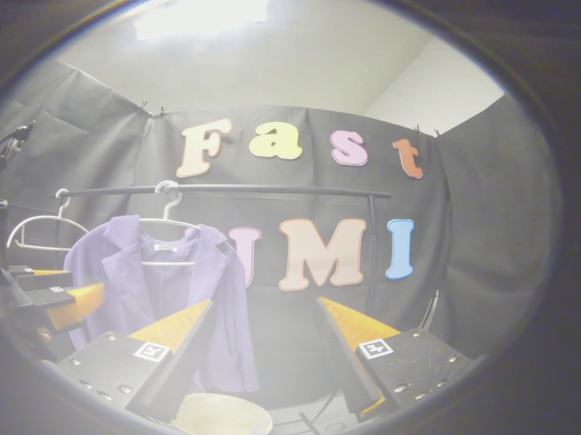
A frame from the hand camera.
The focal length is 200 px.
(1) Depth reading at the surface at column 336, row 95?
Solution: 160.9 centimetres
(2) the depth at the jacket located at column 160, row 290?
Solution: 31.0 centimetres
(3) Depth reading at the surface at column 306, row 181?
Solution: 78.0 centimetres
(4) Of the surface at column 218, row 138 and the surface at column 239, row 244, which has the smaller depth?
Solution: the surface at column 239, row 244
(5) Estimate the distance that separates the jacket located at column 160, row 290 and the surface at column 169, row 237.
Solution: 41.8 centimetres
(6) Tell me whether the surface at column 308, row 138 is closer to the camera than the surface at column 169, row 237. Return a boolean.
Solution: false
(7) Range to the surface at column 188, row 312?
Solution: 10.2 centimetres
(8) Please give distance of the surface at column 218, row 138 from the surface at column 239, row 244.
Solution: 58.0 centimetres
